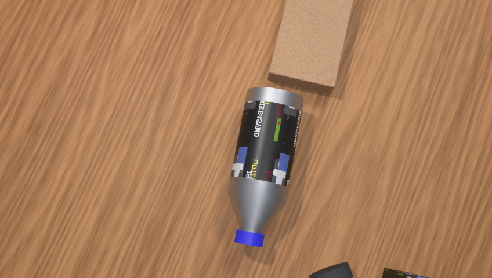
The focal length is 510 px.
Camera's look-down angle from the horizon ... 80°
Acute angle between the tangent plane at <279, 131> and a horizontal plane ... 19°
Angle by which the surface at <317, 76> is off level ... 0°
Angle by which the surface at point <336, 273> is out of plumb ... 79°
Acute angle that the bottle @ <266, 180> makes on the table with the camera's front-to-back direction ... 12°
